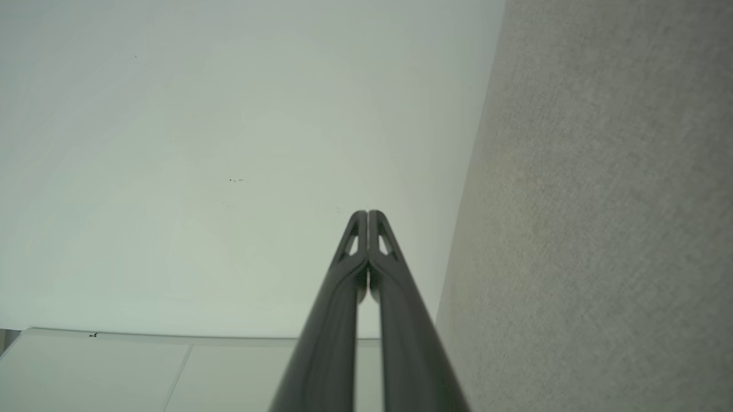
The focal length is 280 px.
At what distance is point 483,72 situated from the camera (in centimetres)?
53.3

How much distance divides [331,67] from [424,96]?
0.639 feet

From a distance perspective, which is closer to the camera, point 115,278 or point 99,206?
point 99,206

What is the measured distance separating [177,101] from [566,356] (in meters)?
0.71

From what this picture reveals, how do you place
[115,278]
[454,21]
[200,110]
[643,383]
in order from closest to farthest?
[643,383], [454,21], [200,110], [115,278]

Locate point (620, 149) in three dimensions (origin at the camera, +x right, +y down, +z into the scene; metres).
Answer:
(0.144, -0.030, 0.152)

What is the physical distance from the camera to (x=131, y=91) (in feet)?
1.79

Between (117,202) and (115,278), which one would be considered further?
(115,278)

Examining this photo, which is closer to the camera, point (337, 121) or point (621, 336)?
point (621, 336)

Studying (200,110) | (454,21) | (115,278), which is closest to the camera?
(454,21)

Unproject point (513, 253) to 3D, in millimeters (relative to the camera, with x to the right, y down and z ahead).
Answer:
(139, 47, 258)

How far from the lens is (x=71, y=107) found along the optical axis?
547 mm

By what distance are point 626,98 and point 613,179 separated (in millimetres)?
45

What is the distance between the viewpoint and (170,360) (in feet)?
2.71

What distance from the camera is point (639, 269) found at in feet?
0.46

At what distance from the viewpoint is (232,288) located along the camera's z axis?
2.650 ft

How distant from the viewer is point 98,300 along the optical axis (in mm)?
825

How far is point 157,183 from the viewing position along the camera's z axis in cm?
64.0

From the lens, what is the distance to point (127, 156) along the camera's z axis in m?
0.61

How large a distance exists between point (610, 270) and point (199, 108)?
673 mm

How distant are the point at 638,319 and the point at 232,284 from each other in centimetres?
86.2

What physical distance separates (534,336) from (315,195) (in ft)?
1.70

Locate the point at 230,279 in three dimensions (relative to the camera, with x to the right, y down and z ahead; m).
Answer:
(-0.382, 0.218, 0.790)
